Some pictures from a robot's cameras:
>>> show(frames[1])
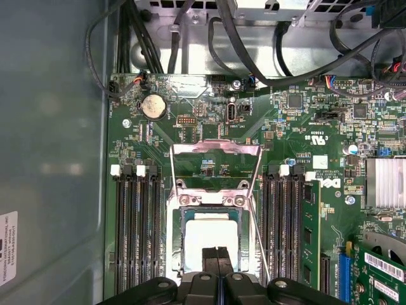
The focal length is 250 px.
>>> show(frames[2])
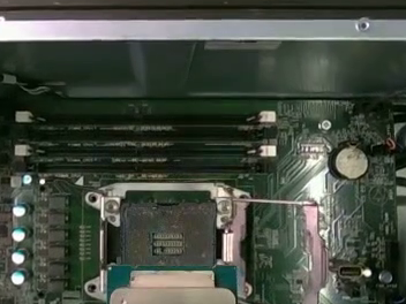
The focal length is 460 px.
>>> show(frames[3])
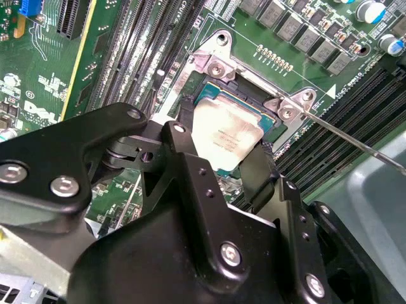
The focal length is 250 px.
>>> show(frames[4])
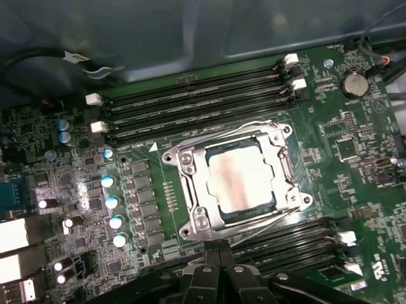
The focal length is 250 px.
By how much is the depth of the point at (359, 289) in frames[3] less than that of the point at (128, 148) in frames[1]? 13.4 cm.
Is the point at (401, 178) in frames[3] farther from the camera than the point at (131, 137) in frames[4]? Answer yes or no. No.
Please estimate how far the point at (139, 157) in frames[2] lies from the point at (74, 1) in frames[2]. Approximately 15.5 cm.
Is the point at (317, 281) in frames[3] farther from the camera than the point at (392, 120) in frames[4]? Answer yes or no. No.
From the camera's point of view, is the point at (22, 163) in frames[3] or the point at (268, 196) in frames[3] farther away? The point at (268, 196) in frames[3].
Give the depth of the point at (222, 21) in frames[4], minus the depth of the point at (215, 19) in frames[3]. 3.1 cm.
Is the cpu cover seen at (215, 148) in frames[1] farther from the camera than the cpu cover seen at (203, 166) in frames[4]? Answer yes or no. Yes.
